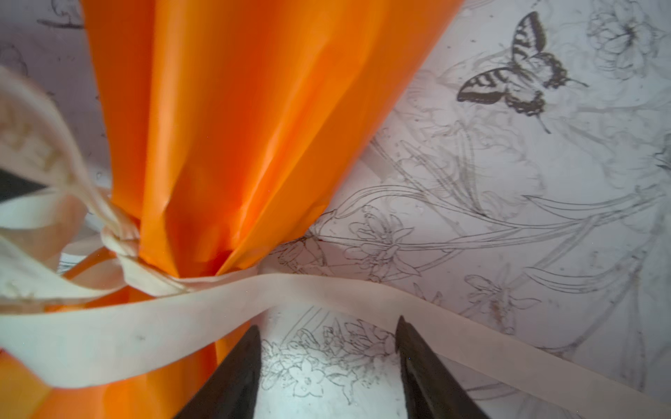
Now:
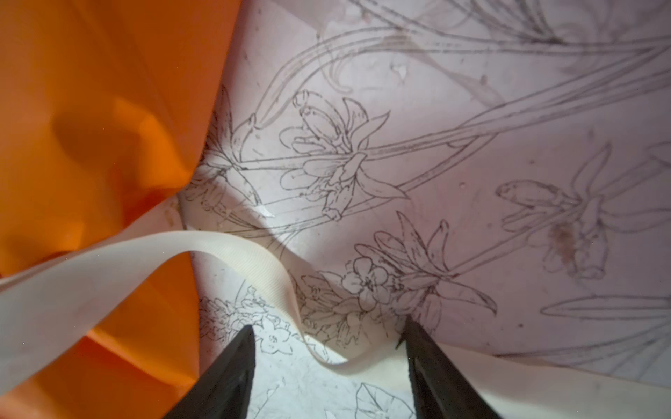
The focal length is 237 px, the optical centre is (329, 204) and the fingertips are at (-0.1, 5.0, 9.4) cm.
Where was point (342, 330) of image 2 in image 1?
[368, 371]
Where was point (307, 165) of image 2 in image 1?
[363, 246]
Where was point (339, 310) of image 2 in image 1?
[368, 353]
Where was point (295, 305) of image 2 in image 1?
[335, 347]
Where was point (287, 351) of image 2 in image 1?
[318, 394]
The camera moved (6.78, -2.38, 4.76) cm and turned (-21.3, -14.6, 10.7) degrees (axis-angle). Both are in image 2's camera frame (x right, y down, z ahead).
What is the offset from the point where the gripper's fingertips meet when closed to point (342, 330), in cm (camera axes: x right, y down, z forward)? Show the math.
Same point in image 1: (368, 371)
Lens distortion: small
Without the rotation = (368, 371) rotated by (21.3, 14.6, -10.7) degrees = (443, 257)
Shift in x = 443 - 342 = 101 px
Pixels from centre = 443 - 329 = 114 px
Depth = (focal length * move right - pixels from centre * move ahead) / shift = (237 * 6.78 - 114 * 4.76) / 101 = (1606.86 - 542.64) / 101 = 1064.22 / 101 = 10.5 cm
Right of the camera ~ 0.6 cm
Down from the camera ~ 5.2 cm
Offset = (right, down, depth) - fingertips = (0.6, 5.2, 10.5) - (-0.1, 5.0, 9.4) = (0.7, 0.2, 1.1) cm
Between the fingers? maybe
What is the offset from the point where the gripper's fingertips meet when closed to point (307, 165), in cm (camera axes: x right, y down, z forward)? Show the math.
Same point in image 1: (363, 246)
Lens distortion: small
Without the rotation = (363, 246) rotated by (21.3, 14.6, -10.7) degrees = (429, 143)
Shift in x = 429 - 307 = 122 px
Pixels from centre = 429 - 329 = 100 px
Depth = (focal length * move right - pixels from centre * move ahead) / shift = (237 * 6.78 - 100 * 4.76) / 122 = (1606.86 - 476) / 122 = 1130.86 / 122 = 9.3 cm
Right of the camera = (x - centre x) * depth / focal length = (307 - 329) * 9.3 / 237 = -0.9 cm
Down from the camera = (y - centre y) * depth / focal length = (165 - 204) * 9.3 / 237 = -1.5 cm
Offset = (right, down, depth) - fingertips = (-0.9, -1.5, 9.3) - (-0.1, 5.0, 9.4) = (-0.8, -6.5, -0.1) cm
Between the fingers? no
